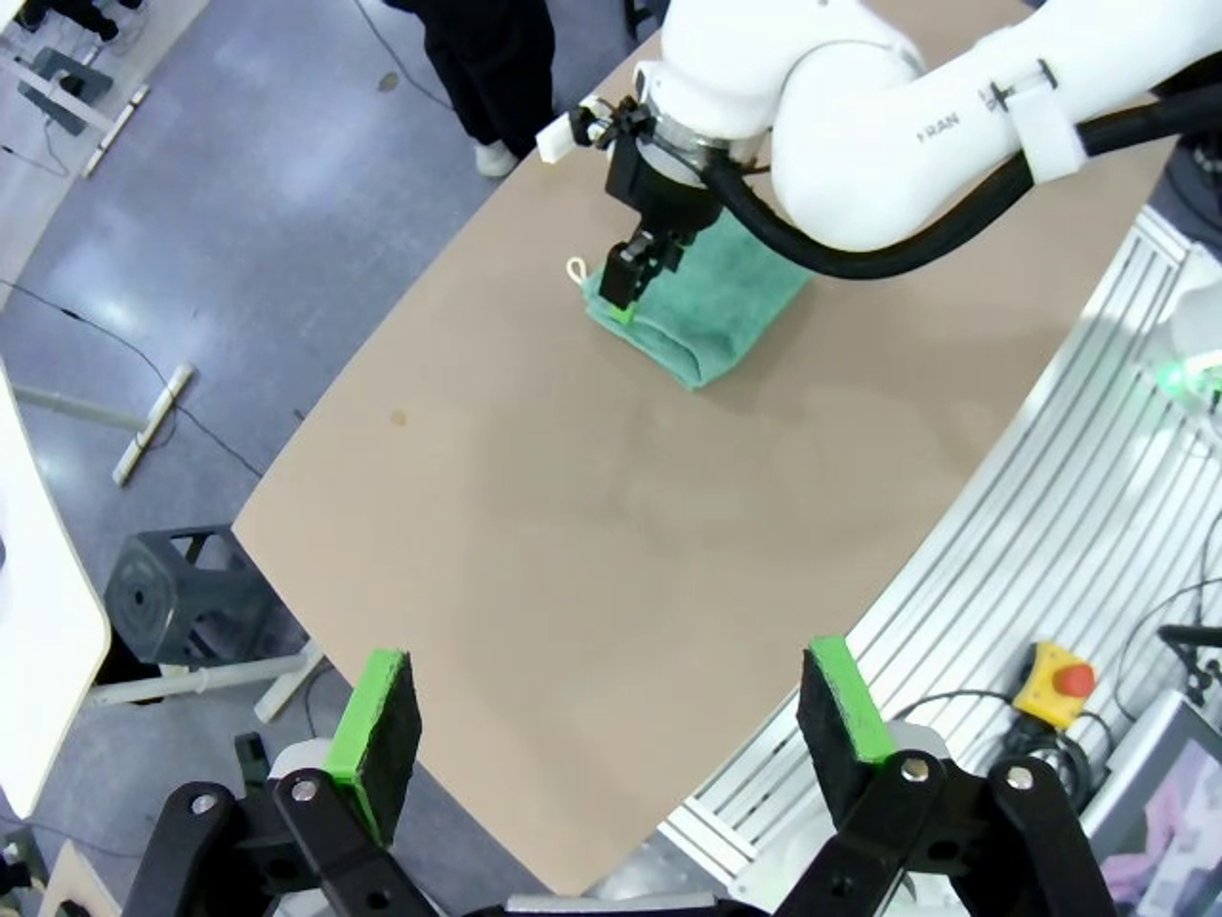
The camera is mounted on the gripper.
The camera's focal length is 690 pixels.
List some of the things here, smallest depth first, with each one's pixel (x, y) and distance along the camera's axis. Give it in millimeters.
1. white table: [54, 627], 858 mm
2. gray plastic stool: [176, 597], 1360 mm

